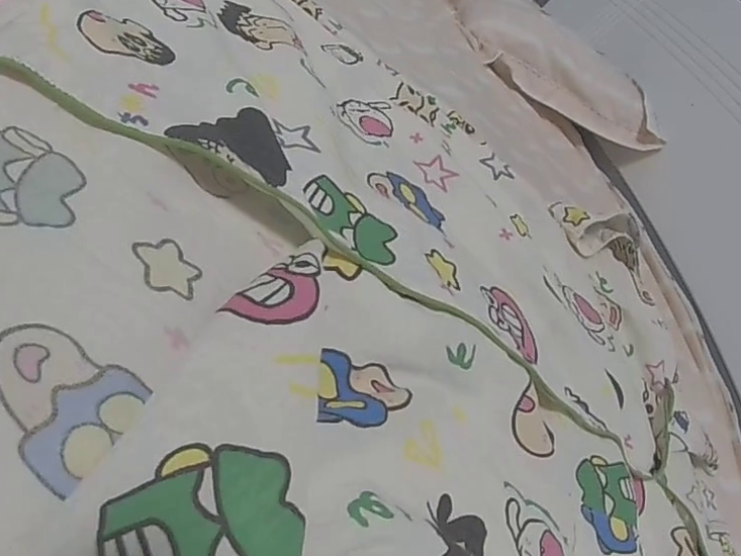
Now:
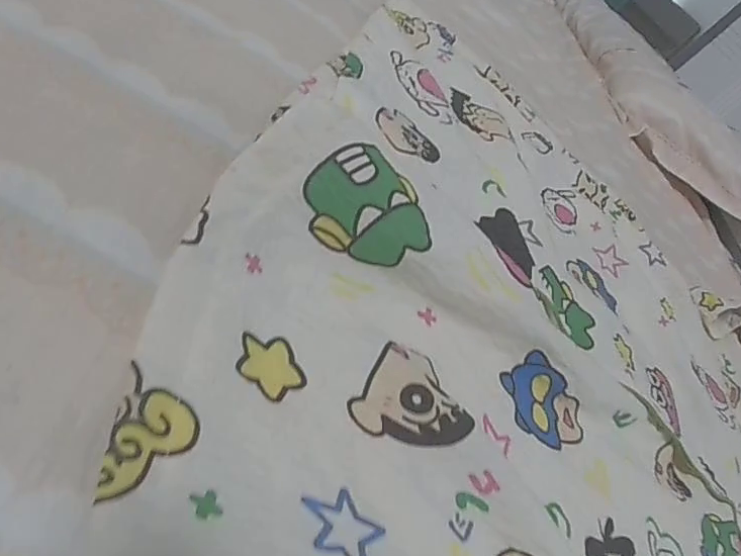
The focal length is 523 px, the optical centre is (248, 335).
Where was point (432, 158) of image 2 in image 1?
[161, 60]
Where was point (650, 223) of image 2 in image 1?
[499, 141]
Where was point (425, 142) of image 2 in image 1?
[155, 45]
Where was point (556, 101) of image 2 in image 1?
[388, 24]
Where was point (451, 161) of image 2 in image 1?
[191, 64]
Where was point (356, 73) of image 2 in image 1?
out of view
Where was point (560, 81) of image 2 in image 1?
[399, 9]
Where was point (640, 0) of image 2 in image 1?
out of view
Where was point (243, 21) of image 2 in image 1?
out of view
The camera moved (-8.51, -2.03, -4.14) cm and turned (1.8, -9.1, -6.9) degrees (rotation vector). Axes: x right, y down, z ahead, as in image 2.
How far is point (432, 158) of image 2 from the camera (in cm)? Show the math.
Same point in image 1: (161, 60)
Lens distortion: too large to triangulate
Estimated depth ≈ 25.5 cm
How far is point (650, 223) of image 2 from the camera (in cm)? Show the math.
Same point in image 1: (499, 141)
Lens distortion: too large to triangulate
Estimated depth ≈ 46.7 cm
